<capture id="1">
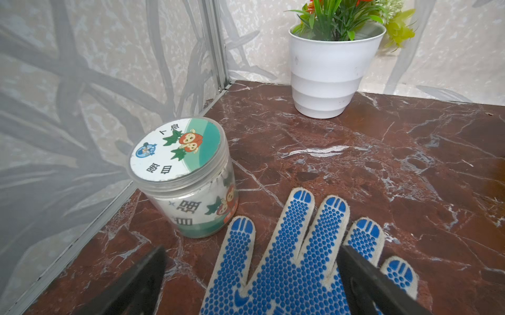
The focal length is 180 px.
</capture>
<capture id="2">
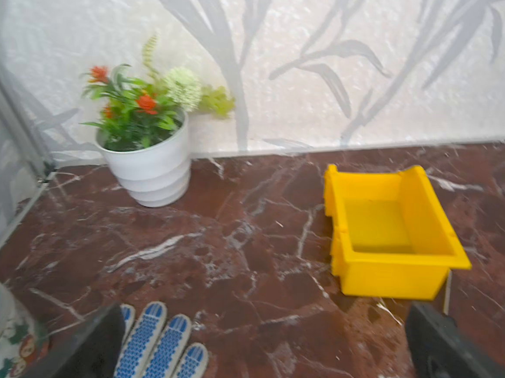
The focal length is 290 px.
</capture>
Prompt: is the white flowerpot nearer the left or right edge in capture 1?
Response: right

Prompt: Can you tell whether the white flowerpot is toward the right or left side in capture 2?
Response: left

